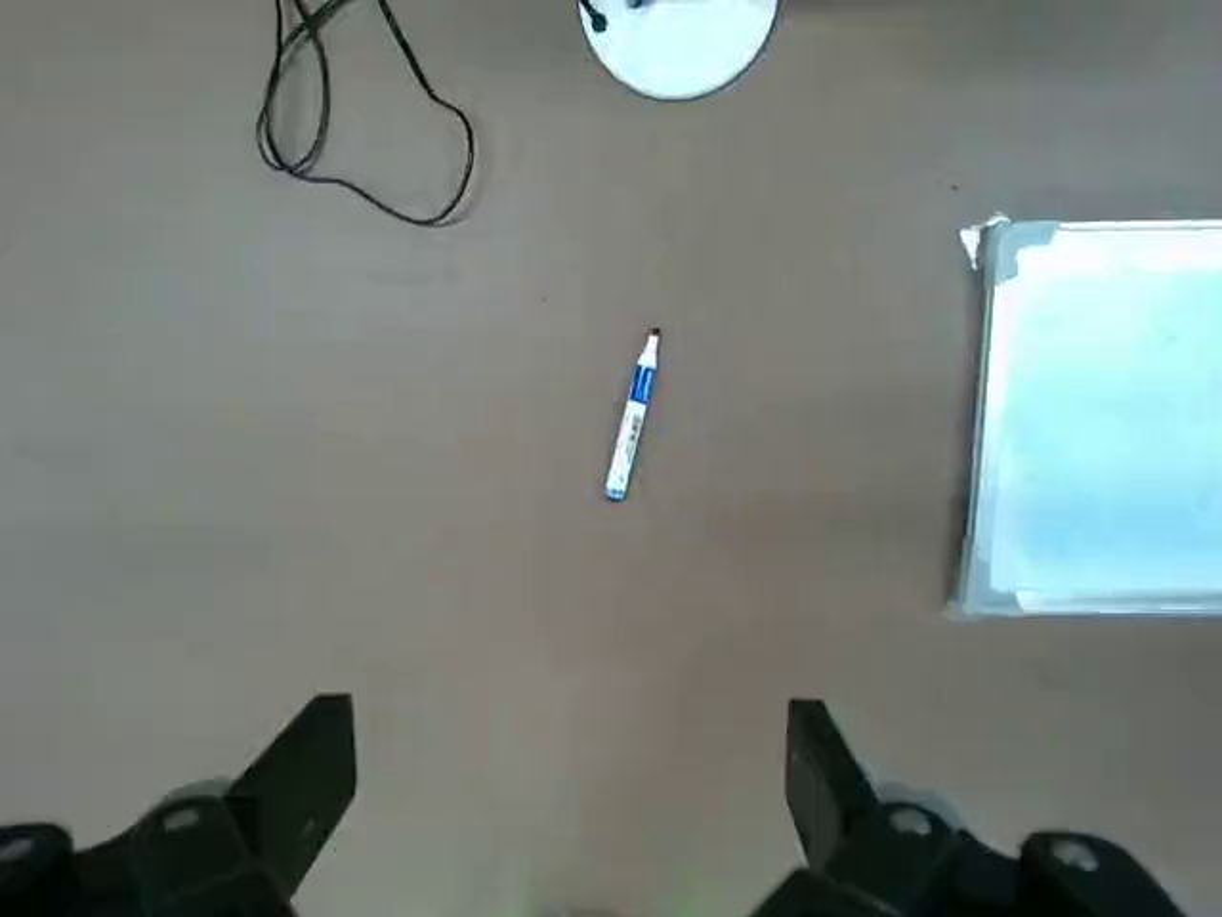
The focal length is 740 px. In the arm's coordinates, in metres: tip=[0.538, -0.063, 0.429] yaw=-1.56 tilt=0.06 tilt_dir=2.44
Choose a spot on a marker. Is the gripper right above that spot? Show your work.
Marker: at (646, 363)
Spot straight below the gripper: (633, 441)
Gap right in the image ≈ 0.009 m
Gap up in the image ≈ 0.059 m
Image right, in the arm's axes = (cos(yaw), sin(yaw)) = (cos(-1.56), sin(-1.56)) = (0.011, -1.000)
Image up, in the arm's axes = (-sin(yaw), cos(yaw)) = (1.000, 0.011)
Move = gap right × image right + gap up × image up = 0.009 × (0.011, -1.000) + 0.059 × (1.000, 0.011) = (0.059, -0.008) m
Target = tip + move = (0.538, -0.063) + (0.059, -0.008) = (0.597, -0.071) m
Distance to move = √(0.059² + (-0.008)²) = 0.060 m
Lined up (within 0.02 m)? 0.060 ≥ 0.02, so no
